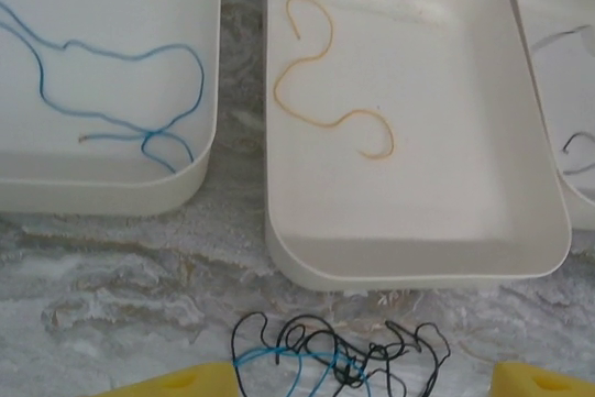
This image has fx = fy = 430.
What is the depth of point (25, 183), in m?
0.25
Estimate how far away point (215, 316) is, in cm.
32.6
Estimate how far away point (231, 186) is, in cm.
36.5
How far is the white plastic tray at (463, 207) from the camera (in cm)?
39.5
